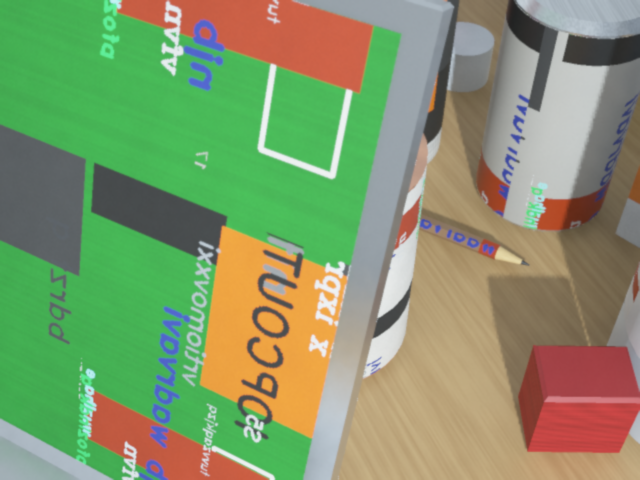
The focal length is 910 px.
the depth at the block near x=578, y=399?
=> 0.344 metres
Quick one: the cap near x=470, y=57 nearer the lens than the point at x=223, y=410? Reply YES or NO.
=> NO
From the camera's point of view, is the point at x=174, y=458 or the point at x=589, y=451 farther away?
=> the point at x=589, y=451
